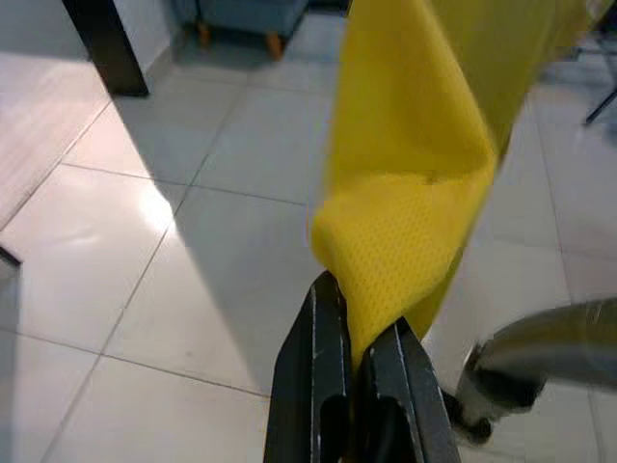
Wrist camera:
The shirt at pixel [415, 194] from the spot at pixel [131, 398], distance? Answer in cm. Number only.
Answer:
96.1
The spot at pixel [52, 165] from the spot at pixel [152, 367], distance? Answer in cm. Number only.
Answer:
76.9
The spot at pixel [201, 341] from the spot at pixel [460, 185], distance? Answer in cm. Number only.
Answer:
93.2
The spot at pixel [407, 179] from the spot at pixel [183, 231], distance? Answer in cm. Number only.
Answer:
107.3
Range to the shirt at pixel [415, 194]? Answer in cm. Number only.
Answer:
9.4
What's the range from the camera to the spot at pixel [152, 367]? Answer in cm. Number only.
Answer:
89.6
